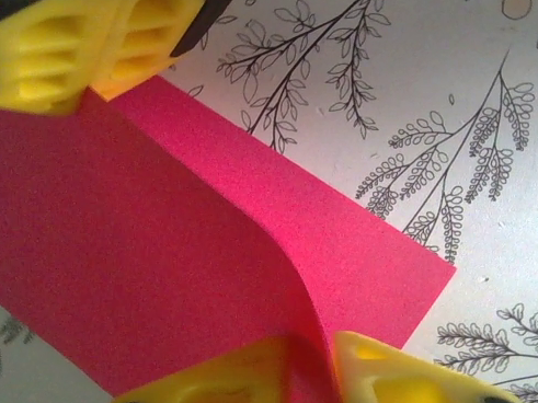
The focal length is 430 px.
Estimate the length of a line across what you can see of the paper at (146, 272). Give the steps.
Real size ~ 9.3 cm
Edge pixels: (84, 369), (239, 130)
Size in pixels = sqrt((239 - 84)**2 + (369 - 130)**2) = 285 px
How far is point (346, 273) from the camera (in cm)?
12.3
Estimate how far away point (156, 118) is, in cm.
13.1
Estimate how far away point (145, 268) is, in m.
0.124
